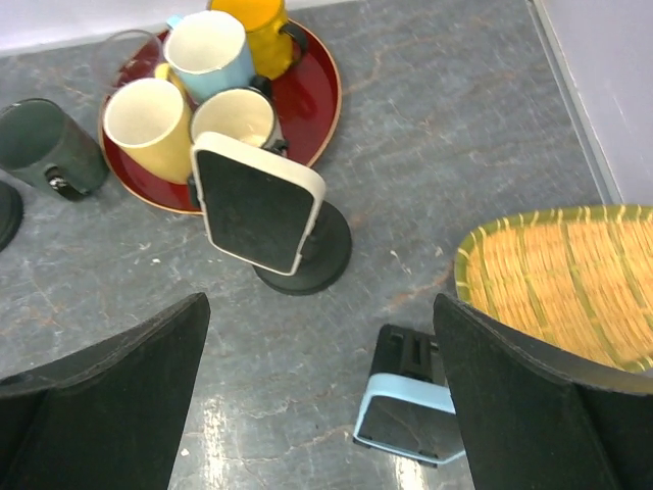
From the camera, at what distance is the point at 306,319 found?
0.414 metres

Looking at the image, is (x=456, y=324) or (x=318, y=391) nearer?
(x=456, y=324)

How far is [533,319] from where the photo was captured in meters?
0.385

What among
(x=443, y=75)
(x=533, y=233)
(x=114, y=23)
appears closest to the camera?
(x=533, y=233)

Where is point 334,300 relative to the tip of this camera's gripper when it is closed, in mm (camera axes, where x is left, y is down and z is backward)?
(-12, 36, -269)

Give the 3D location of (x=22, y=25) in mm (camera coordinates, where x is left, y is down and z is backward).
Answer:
(438, -320, -574)

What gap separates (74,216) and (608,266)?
1.940 feet

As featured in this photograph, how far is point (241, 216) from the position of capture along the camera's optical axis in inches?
10.35

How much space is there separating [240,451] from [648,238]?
444mm

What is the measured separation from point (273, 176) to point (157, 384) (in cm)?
12.6

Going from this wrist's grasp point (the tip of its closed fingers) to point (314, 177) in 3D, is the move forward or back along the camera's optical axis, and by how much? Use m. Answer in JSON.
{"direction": "forward", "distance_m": 0.060}

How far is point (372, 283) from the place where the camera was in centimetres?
42.0

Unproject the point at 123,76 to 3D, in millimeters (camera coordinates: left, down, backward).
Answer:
(255, -216, -503)

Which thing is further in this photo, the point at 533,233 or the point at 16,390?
the point at 533,233

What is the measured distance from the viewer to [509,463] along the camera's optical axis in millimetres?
89

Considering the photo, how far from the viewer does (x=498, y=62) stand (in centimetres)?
49.9

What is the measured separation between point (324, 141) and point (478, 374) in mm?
379

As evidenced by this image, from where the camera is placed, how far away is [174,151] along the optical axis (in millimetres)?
405

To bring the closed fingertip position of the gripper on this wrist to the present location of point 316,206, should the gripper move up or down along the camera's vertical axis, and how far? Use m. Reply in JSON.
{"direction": "up", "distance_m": 0.042}

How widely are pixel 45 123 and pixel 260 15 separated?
0.273 meters

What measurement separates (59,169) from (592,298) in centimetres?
55.4

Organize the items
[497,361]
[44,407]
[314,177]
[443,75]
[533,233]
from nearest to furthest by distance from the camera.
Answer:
[44,407] < [497,361] < [314,177] < [533,233] < [443,75]

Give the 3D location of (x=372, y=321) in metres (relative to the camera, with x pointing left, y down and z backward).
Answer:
(-0.049, 0.077, -0.407)

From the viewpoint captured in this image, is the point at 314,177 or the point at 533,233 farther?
the point at 533,233

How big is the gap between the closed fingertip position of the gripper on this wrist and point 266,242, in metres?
0.147

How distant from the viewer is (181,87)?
0.411 m

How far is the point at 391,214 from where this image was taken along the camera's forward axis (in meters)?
0.444
